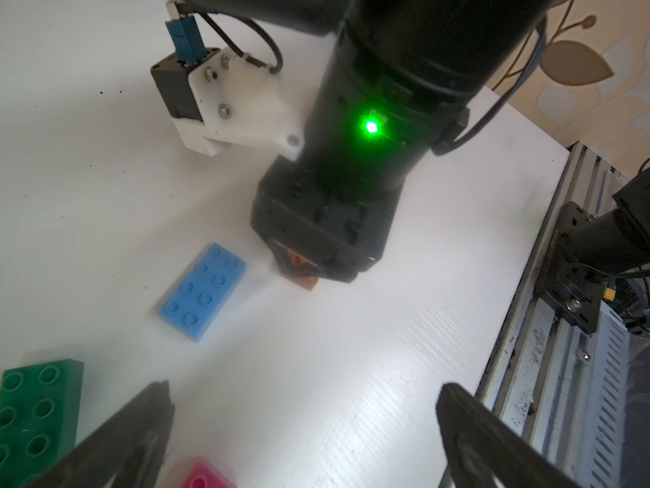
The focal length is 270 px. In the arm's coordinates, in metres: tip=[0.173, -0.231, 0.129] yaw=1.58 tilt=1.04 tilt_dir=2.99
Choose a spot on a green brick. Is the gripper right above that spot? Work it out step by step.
Green brick: at (33, 422)
Going straight down, the gripper lands at: (262, 409)
Gap right in the image ≈ -0.124 m
Gap up in the image ≈ -0.007 m
Image right, in the arm's axes = (cos(yaw), sin(yaw)) = (cos(1.58), sin(1.58)) = (-0.009, 1.000)
Image up, in the arm's axes = (-sin(yaw), cos(yaw)) = (-1.000, -0.009)
Move = gap right × image right + gap up × image up = -0.124 × (-0.009, 1.000) + (-0.007) × (-1.000, -0.009) = (0.008, -0.124) m
Goal = tip + move = (0.173, -0.231) + (0.008, -0.124) = (0.181, -0.355) m
Distance to move = √(0.008² + (-0.124)²) = 0.124 m
Lined up (within 0.02 m)? 0.124 ≥ 0.02, so no
